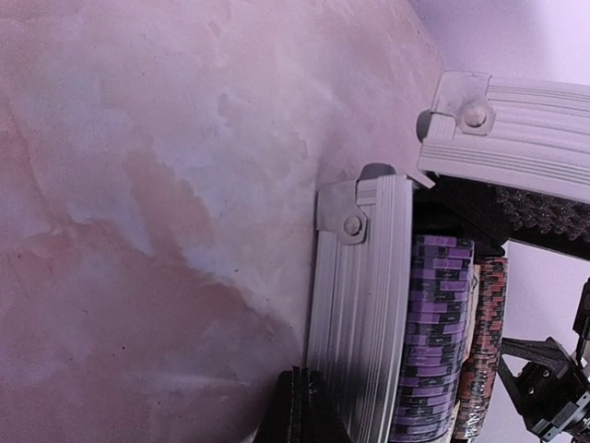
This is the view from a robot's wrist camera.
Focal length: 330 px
**Question:** Which of pixel (334, 173) and pixel (379, 249) is the camera farther from?
**Answer:** pixel (334, 173)

**Question:** Please report the distance between the lens and pixel (183, 144). Measure in mm.
**Answer:** approx. 73 mm

**Question:** For this image, determine the depth of pixel (238, 122). Measure in mm.
**Answer:** approx. 84 mm

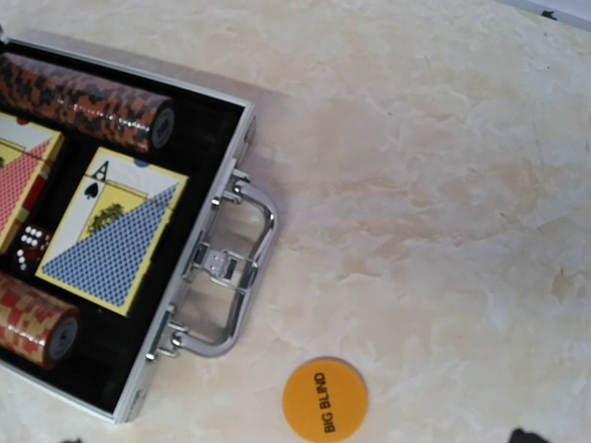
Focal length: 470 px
**Question:** Which of pixel (81, 403) and pixel (235, 245) is the camera farther from?
**Answer:** pixel (235, 245)

**Question:** Please report the distance between the lens and pixel (333, 276). Measure in mm.
**Answer:** approx. 289 mm

**Question:** For this image, determine the depth of pixel (569, 261). Measure in mm.
**Answer:** approx. 293 mm

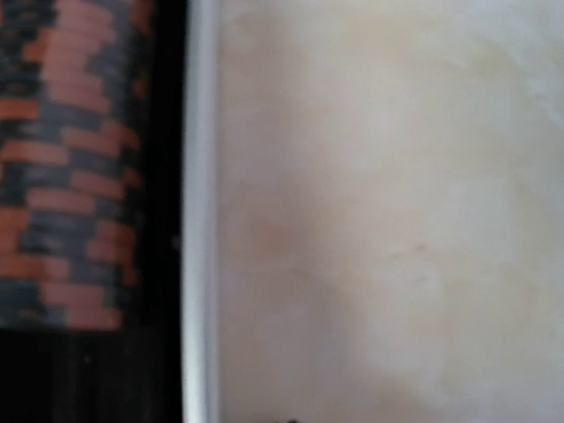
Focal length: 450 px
**Question:** Which of pixel (78, 77) and pixel (429, 352) is the camera farther from?
**Answer:** pixel (429, 352)

**Question:** Please report the distance between the lens and pixel (337, 272). Measure in mm.
**Answer:** approx. 104 mm

**Question:** For this image, determine the depth of pixel (463, 272). Measure in mm.
**Answer:** approx. 107 mm

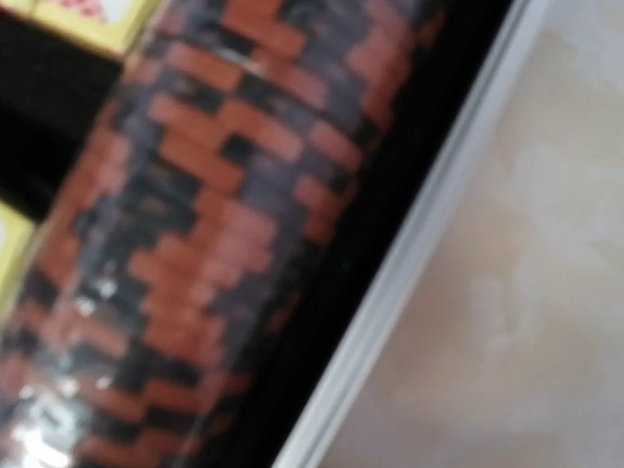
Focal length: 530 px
**Question:** Which of pixel (503, 285) and pixel (88, 325) is the camera farther from?
**Answer:** pixel (503, 285)

**Question:** Please report the distance between the lens and pixel (222, 304). Measure in mm.
**Answer:** approx. 63 mm

**Question:** For this image, determine the depth of pixel (5, 80). Measure in mm.
**Answer:** approx. 94 mm

